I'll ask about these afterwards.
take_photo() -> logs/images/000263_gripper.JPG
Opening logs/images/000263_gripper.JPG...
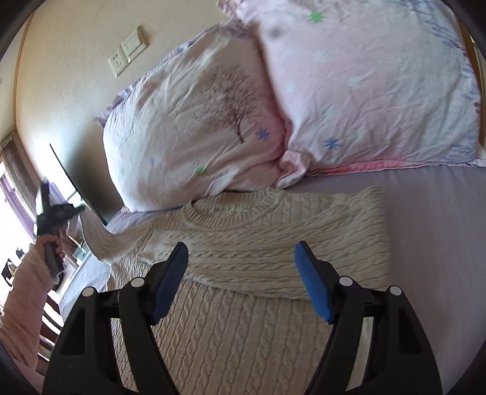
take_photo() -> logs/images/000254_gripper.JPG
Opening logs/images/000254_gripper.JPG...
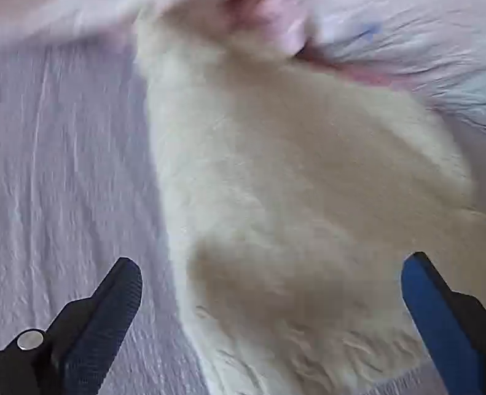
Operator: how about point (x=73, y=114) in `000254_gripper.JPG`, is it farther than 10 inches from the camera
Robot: nope
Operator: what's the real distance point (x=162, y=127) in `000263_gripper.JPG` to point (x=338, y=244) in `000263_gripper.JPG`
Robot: 14.0 inches
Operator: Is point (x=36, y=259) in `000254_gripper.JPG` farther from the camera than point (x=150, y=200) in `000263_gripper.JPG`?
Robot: nope
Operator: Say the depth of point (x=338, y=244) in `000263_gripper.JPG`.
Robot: 7.7 inches
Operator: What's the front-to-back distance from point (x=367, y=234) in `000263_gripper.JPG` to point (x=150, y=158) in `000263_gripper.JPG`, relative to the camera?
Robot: 6.9 inches
